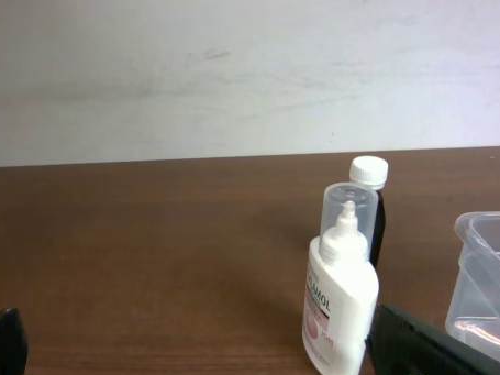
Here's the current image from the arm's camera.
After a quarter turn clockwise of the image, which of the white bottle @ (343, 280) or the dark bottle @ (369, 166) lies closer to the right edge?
the dark bottle

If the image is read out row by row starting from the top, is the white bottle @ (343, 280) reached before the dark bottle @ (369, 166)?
no

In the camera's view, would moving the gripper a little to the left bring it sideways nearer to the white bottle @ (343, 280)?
no

